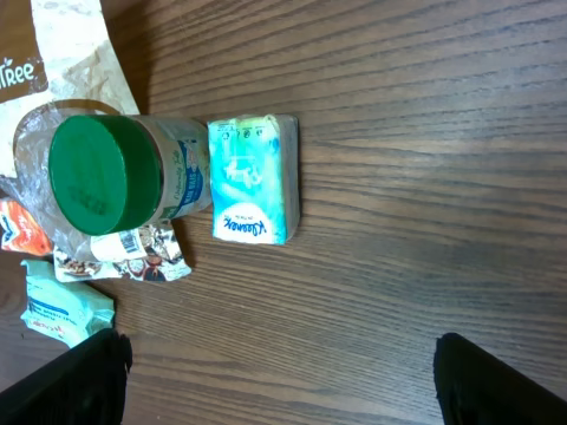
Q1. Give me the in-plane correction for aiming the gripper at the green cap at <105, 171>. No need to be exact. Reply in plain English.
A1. 95 millimetres left and 8 millimetres up should do it.

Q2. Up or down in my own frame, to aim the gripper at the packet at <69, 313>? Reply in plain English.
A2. For pointing at the packet at <69, 313>, the required vertical shift in the gripper's frame is down.

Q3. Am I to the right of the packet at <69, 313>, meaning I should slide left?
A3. yes

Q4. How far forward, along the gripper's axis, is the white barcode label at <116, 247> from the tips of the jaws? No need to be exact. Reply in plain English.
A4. Around 178 millimetres forward.

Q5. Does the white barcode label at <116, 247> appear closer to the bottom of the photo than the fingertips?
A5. No.

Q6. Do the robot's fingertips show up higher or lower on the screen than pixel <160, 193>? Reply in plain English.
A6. In the frame, the robot's fingertips appear lower than pixel <160, 193>.

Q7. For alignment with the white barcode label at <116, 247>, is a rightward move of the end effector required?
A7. no

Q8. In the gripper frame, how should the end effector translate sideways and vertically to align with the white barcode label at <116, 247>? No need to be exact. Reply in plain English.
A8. Aligning the claw with the white barcode label at <116, 247> in gripper coordinates takes 132 millimetres left and 74 millimetres down.

